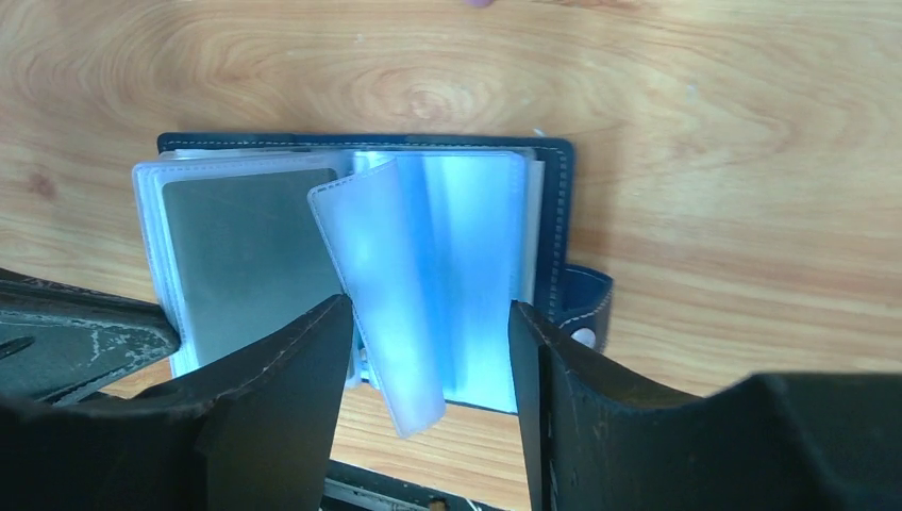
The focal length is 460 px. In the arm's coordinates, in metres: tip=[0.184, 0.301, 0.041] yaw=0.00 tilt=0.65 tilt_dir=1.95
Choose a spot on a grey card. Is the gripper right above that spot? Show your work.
Grey card: at (257, 276)
Where the gripper would land: (438, 295)
Offset right in the image ≈ -0.057 m
Offset up in the image ≈ 0.009 m
Image right, in the arm's axes = (cos(yaw), sin(yaw)) = (cos(0.00), sin(0.00)) = (1.000, 0.000)
Image up, in the arm's axes = (-sin(yaw), cos(yaw)) = (0.000, 1.000)
Move = offset right * image right + offset up * image up = -0.057 * (1.000, 0.000) + 0.009 * (0.000, 1.000) = (-0.057, 0.009) m
New position = tip + move = (0.184, 0.301) + (-0.057, 0.009) = (0.127, 0.310) m
Length of the move = sqrt((-0.057)^2 + 0.009^2) = 0.058 m
Lined up (within 0.02 m)? 0.058 >= 0.02, so no
